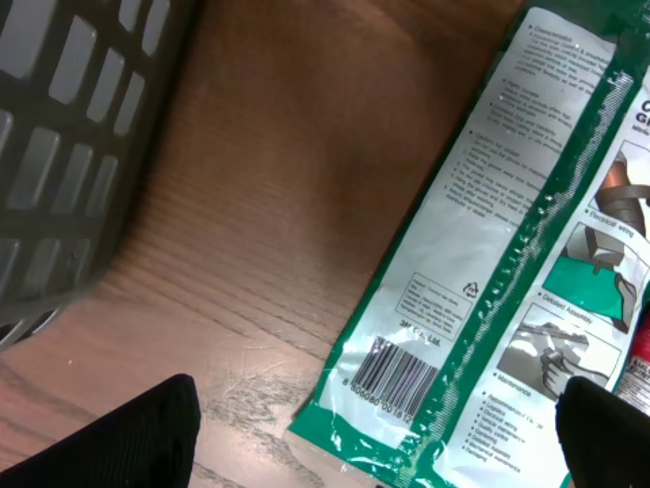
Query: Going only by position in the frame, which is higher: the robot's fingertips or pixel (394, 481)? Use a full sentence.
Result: The robot's fingertips are higher in the frame.
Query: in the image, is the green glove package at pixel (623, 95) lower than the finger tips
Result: No.
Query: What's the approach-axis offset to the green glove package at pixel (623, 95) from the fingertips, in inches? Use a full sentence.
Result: Counting only the direction the gripper points, the green glove package at pixel (623, 95) is ahead of the jaw tips by 6.4 in.
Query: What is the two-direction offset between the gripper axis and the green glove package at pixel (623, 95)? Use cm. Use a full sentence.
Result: The alignment correction needed for the green glove package at pixel (623, 95) in the end effector's frame is 12.9 cm to the right and 4.4 cm up.
